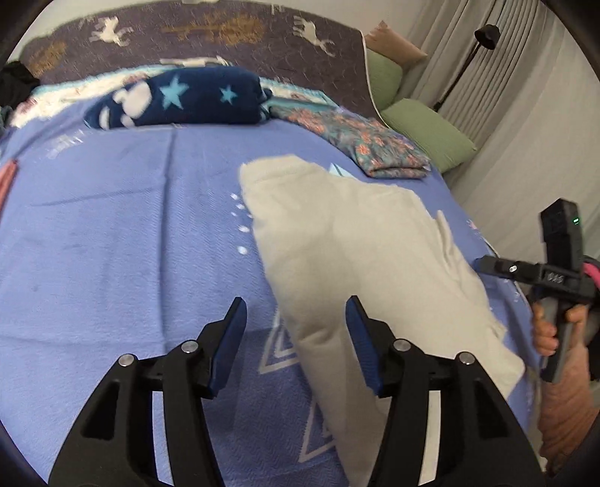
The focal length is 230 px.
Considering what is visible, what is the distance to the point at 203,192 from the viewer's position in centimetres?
17.5

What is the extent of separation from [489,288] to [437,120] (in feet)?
3.557

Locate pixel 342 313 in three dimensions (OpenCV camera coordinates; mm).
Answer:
(26, 40, 127)

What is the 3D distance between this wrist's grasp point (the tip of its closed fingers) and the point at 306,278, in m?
0.016

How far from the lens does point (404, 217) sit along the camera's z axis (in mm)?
218

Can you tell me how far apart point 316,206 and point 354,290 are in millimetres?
72

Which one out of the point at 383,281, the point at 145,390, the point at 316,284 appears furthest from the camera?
the point at 383,281

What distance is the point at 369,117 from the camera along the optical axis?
90.7 cm

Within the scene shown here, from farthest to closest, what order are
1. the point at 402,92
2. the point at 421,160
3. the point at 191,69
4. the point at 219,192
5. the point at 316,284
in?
the point at 402,92, the point at 421,160, the point at 191,69, the point at 219,192, the point at 316,284

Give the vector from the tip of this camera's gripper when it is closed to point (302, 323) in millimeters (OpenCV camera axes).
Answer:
(3, 8, -11)

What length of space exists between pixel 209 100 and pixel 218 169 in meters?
0.170

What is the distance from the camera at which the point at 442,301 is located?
6.26 inches

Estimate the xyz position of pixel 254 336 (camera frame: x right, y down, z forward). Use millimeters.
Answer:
(-24, 52, 120)

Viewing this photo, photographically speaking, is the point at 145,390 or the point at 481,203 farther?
the point at 481,203

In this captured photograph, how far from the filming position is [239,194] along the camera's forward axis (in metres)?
0.187

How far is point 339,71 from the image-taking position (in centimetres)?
87.8

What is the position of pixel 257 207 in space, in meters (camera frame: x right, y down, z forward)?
(-0.028, -0.025, 0.158)

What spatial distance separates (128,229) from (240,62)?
0.871 m

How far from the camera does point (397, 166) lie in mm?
335

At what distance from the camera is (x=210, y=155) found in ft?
0.686

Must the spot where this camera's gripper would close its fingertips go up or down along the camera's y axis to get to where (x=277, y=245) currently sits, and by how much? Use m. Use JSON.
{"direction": "up", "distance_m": 0.033}

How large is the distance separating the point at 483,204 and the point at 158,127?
135.2 centimetres

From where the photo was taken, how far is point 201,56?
1.925ft

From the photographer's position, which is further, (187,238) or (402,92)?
(402,92)

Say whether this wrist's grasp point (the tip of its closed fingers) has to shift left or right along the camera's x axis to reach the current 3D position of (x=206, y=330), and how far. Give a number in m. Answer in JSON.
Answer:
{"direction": "left", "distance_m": 0.037}

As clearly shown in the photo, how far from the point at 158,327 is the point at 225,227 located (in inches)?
3.33

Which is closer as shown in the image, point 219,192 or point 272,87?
point 219,192
